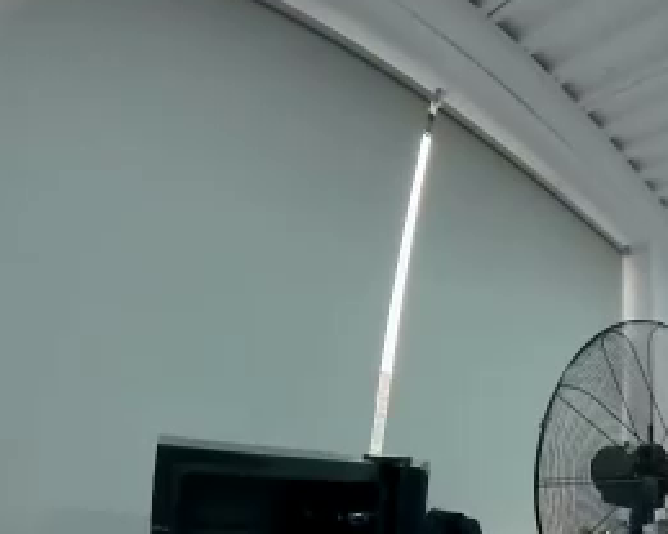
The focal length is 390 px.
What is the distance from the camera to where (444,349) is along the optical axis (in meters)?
1.455

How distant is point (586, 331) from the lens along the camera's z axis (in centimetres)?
187.8

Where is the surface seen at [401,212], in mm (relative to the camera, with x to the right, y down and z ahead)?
(252, -217, 1569)

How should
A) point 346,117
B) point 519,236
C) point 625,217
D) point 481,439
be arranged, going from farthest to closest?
point 625,217, point 519,236, point 346,117, point 481,439

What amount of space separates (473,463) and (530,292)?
0.905 meters

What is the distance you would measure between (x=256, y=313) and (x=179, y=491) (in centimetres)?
75.8

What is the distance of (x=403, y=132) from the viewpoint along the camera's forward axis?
1697 mm

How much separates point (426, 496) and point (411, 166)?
4.495ft

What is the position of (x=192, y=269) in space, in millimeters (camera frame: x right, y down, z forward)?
(-407, -1, 1205)

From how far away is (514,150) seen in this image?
194.7cm

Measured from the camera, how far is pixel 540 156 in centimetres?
194.6

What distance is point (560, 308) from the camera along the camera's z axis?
1.832 metres

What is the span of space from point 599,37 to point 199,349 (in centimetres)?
210.8

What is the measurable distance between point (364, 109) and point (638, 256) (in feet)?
6.953

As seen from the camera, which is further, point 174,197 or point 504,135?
point 504,135

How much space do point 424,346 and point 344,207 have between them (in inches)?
23.02

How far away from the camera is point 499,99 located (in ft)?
5.879

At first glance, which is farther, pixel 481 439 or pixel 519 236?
pixel 519 236

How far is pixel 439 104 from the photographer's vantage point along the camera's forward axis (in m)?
1.819

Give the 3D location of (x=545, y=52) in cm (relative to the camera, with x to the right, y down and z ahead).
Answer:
(94.8, -115.4, 175.5)

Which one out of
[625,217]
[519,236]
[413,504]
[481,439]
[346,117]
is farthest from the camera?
[625,217]

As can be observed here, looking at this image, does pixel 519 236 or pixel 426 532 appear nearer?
pixel 426 532

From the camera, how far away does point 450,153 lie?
1.780 m
